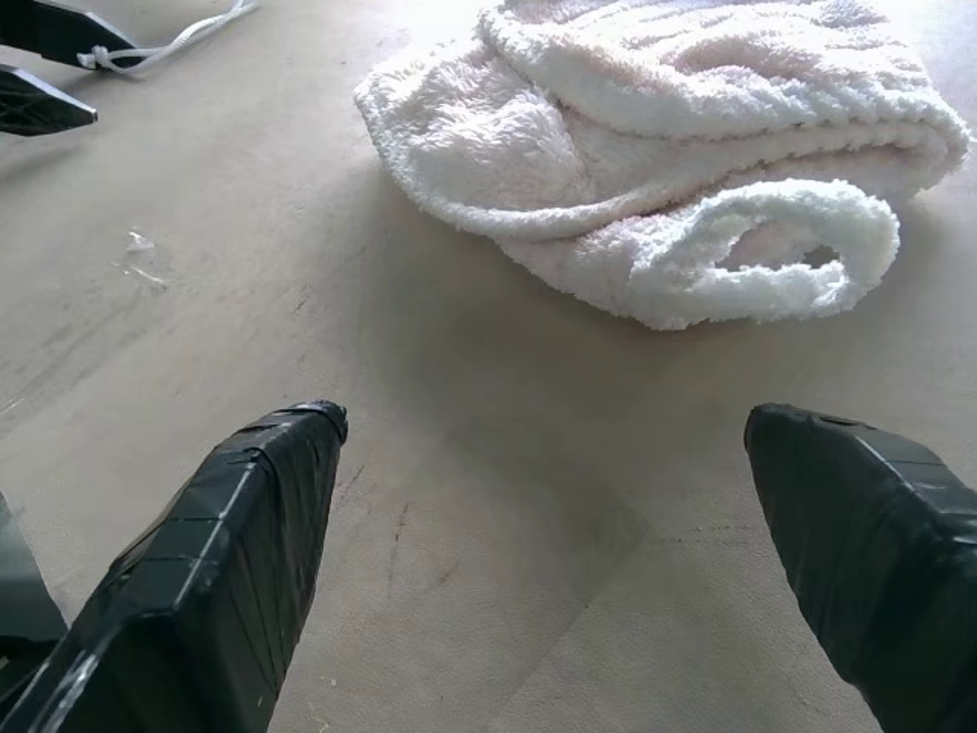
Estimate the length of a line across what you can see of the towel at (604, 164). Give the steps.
Actual size ≈ 14.2 cm
Edges: (385, 164), (957, 164)
Size in pixels = 957 − 385 = 572 px
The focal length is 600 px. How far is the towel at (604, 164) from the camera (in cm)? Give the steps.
Distance from the camera = focal length × actual size ÷ size in pixels = 600 × 14.2 ÷ 572 = 14.9 cm
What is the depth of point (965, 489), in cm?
6.4
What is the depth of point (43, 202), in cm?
23.8
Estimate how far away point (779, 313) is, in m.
0.109
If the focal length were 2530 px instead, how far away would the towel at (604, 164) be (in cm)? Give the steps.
Distance from the camera = focal length × actual size ÷ size in pixels = 2530 × 14.2 ÷ 572 = 62.8 cm
